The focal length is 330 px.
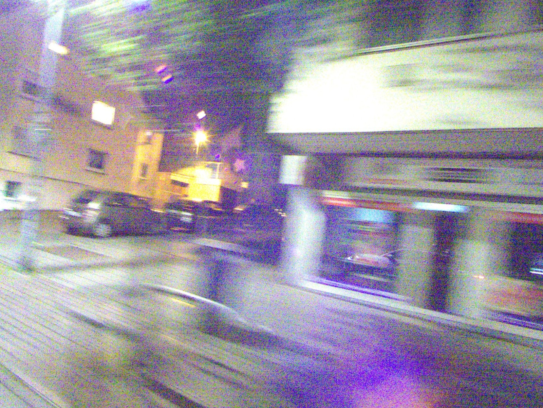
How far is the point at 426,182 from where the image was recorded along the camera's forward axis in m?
6.57

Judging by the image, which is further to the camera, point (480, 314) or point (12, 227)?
point (12, 227)

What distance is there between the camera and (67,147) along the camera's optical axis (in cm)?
1727

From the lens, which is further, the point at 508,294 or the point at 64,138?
the point at 64,138

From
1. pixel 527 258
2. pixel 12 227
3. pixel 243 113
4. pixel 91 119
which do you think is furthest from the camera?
pixel 91 119

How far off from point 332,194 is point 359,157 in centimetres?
93

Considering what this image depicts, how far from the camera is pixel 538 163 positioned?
231 inches

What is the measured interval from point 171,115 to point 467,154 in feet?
18.7

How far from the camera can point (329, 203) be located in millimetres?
7472

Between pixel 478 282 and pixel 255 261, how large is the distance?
6.89m

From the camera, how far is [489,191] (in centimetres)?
613

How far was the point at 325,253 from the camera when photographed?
27.9 feet

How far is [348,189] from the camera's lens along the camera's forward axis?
7.33 meters

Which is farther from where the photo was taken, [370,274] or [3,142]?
[3,142]

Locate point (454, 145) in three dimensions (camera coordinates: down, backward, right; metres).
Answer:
(-0.96, -6.00, 3.15)

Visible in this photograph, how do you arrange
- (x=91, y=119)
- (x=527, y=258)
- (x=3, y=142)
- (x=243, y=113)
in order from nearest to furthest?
(x=243, y=113), (x=527, y=258), (x=3, y=142), (x=91, y=119)

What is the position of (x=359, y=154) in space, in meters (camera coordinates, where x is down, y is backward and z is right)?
(-1.01, -7.30, 1.88)

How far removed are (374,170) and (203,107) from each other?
15.3ft

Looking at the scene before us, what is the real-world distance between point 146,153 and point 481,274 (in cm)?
2077

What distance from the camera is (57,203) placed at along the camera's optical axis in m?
17.0

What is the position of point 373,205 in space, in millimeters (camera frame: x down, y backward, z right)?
(42, -7050, 2104)

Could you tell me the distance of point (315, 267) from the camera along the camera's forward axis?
7483mm

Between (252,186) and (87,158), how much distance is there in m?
17.5
